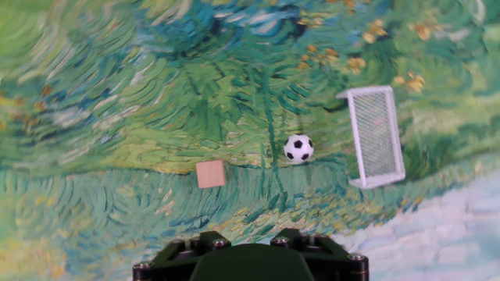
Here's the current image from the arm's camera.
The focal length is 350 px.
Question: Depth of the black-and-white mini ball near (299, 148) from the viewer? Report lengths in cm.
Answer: 41.2 centimetres

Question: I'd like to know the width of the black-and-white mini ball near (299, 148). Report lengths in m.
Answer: 0.034 metres

